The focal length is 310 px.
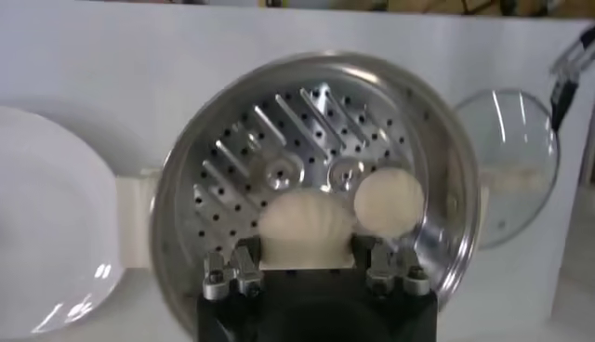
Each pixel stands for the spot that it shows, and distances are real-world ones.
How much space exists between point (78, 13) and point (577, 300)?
3.684 ft

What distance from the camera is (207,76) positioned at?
42.6 cm

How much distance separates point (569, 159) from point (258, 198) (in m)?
0.617

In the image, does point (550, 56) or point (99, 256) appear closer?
point (99, 256)

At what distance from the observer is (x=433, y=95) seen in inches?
10.16

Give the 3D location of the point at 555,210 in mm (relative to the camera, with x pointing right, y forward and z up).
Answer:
(507, 600, -67)

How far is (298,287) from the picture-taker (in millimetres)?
151

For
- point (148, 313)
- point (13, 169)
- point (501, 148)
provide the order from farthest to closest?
point (501, 148) → point (148, 313) → point (13, 169)

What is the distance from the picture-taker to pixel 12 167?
1.292 feet

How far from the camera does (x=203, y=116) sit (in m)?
0.230

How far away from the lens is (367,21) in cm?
45.0

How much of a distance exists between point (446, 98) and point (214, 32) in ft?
1.229

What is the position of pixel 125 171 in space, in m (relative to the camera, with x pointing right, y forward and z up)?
(-0.245, 0.429, 0.007)

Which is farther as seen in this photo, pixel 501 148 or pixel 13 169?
pixel 501 148

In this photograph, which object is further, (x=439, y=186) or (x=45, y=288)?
(x=45, y=288)

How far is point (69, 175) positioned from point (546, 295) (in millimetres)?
921

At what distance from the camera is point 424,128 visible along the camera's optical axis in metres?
0.324

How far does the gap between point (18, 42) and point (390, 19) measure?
0.492m

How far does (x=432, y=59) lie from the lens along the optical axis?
1.581ft

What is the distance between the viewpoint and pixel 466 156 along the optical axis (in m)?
0.280

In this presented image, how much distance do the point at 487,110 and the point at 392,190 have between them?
32.5 centimetres

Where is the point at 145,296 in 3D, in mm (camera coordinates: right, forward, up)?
(-240, 473, -187)

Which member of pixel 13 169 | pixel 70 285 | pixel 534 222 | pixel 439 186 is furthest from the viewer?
pixel 534 222
